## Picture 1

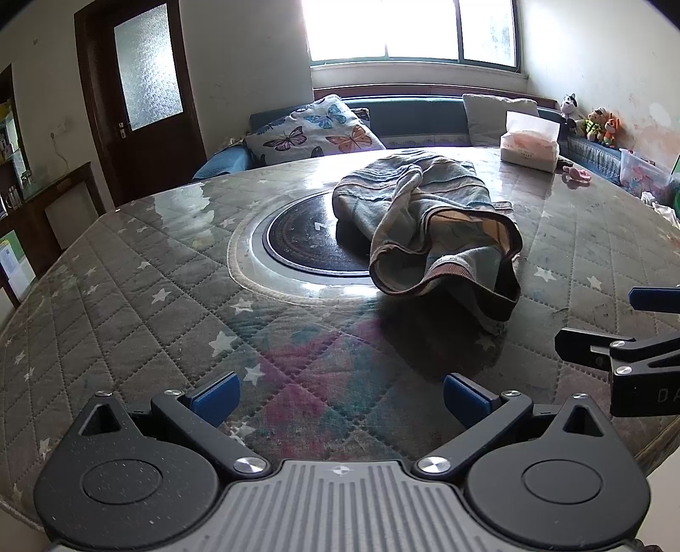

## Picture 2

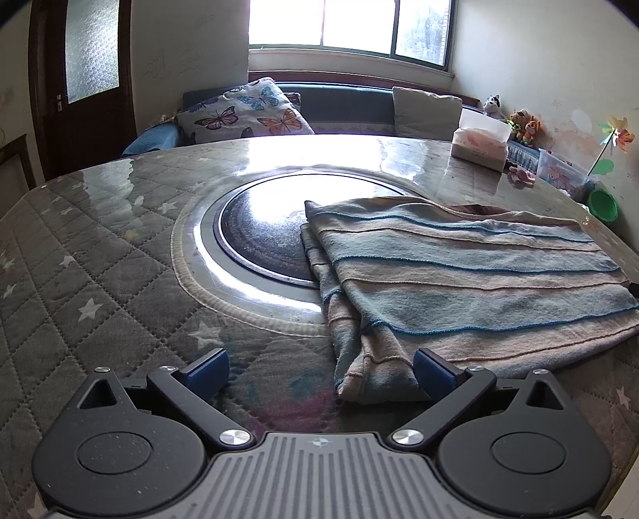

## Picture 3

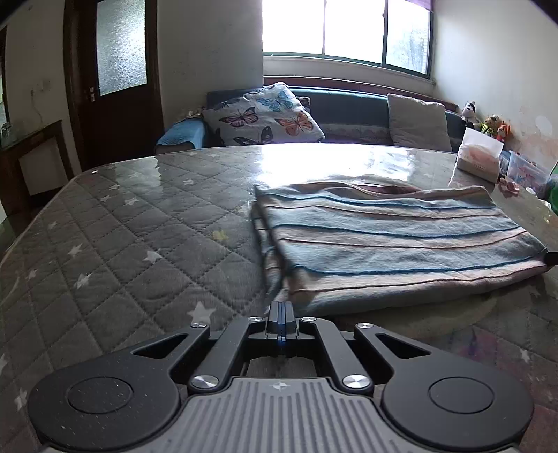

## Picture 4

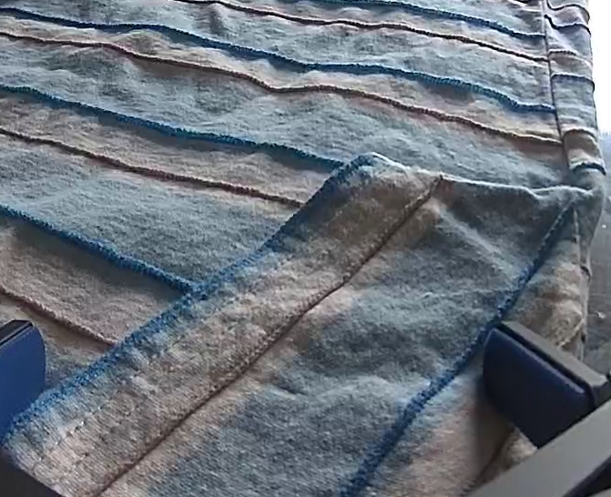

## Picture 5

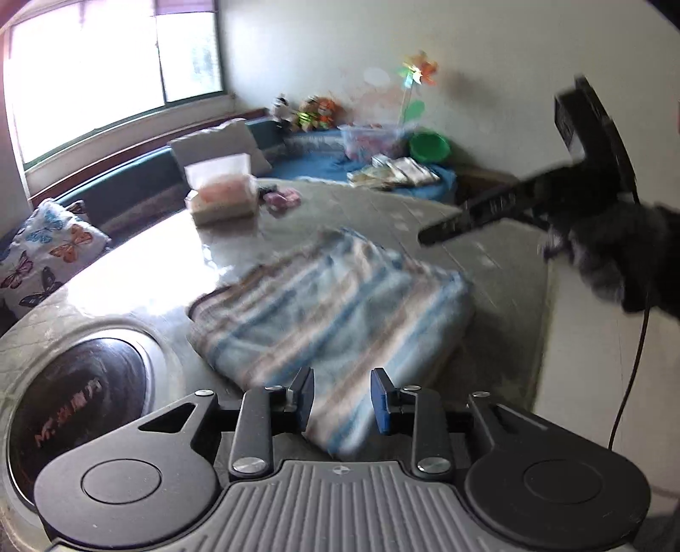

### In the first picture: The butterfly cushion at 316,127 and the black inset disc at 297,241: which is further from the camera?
The butterfly cushion

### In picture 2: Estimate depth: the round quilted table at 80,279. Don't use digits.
Twenty centimetres

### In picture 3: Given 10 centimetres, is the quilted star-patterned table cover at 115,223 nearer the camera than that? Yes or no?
No

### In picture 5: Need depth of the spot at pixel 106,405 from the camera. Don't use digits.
Twenty-three centimetres

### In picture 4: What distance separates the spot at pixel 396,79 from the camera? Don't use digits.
Twenty-five centimetres

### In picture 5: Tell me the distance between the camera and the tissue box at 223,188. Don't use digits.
Fifty-one centimetres

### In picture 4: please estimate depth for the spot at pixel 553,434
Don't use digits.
Eleven centimetres

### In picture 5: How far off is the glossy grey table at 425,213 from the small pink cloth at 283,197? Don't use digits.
Twenty-five centimetres

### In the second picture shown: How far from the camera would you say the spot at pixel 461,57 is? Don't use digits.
Two hundred twelve centimetres

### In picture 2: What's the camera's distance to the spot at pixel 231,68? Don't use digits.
One hundred forty-five centimetres

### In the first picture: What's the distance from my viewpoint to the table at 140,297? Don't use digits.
Twenty-nine centimetres

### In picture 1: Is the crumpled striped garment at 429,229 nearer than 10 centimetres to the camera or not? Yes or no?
No

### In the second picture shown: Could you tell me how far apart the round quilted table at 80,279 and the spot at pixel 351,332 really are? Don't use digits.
Twenty-three centimetres

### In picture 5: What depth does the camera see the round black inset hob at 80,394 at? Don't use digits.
Twenty-three centimetres

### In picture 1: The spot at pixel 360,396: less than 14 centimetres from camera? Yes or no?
No

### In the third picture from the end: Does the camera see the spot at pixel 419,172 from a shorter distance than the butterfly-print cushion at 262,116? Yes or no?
Yes

